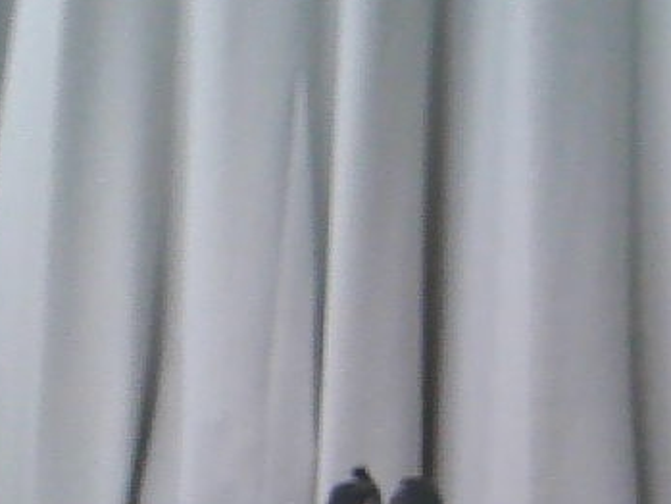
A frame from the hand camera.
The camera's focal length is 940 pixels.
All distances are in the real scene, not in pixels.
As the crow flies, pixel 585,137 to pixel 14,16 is 49.3 centimetres.
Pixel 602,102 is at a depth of 68.1 centimetres.
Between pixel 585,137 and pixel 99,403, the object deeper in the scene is pixel 99,403.
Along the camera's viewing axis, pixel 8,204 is 82.0 centimetres out.
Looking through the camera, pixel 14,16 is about 83.1 centimetres away.
